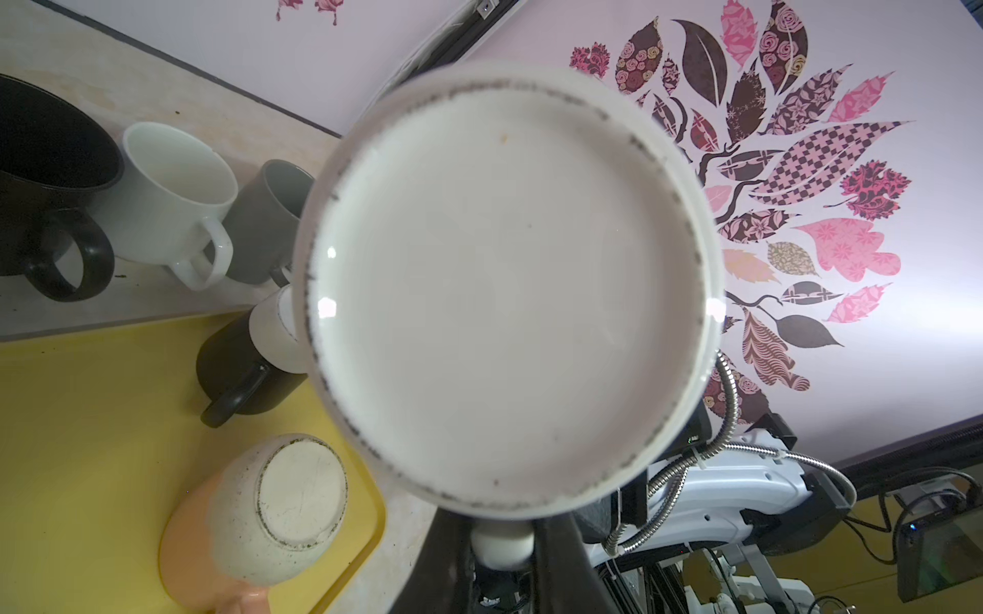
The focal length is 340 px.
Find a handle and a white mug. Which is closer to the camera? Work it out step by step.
Handle: at (182, 267), depth ≈ 32.7 cm
White mug: at (162, 212), depth ≈ 28.1 cm
Compare the depths: 28.1 < 32.7
Answer: white mug
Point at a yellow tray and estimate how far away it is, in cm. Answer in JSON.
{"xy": [107, 444], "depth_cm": 23.9}
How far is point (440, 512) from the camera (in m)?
0.068
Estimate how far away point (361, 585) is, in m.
0.335
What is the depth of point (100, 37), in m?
0.388
